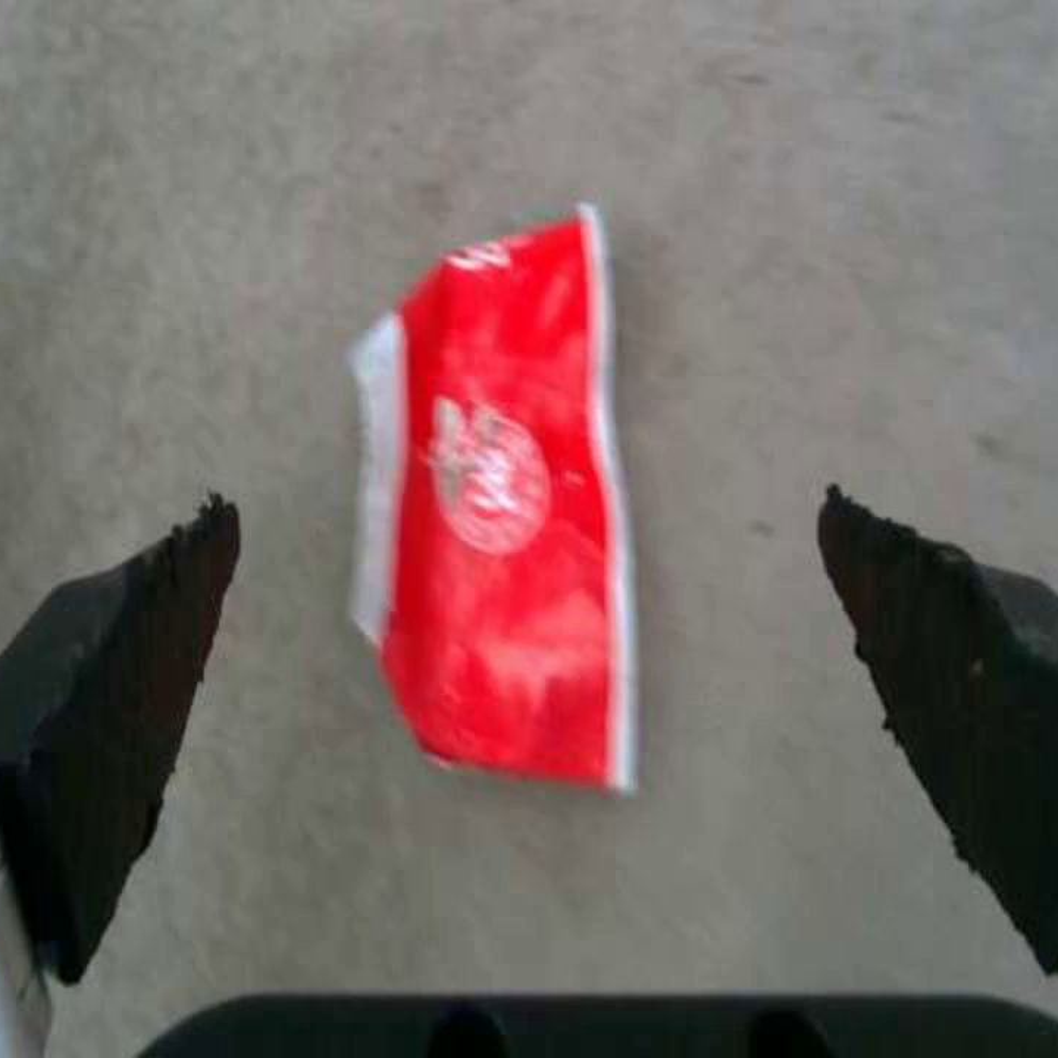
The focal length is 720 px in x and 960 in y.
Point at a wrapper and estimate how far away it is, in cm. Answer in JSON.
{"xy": [504, 498], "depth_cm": 25.1}
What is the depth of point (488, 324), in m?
0.260
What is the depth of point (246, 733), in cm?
30.7
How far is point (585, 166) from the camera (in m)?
0.293
